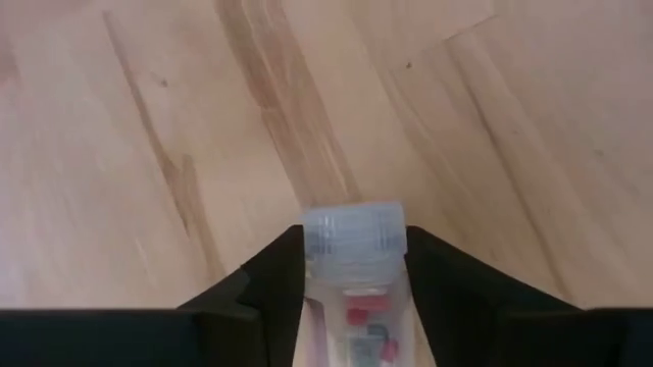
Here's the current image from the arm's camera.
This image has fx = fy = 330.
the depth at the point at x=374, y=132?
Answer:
0.119 metres
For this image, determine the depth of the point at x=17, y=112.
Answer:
0.147 metres
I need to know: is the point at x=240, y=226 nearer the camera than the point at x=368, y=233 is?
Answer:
no
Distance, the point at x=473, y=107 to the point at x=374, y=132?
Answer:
0.035 metres
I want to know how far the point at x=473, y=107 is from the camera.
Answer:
0.114 metres
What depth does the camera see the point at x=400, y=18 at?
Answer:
0.119 metres
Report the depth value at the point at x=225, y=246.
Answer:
0.128 metres
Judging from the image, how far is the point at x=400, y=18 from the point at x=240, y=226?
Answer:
0.097 metres
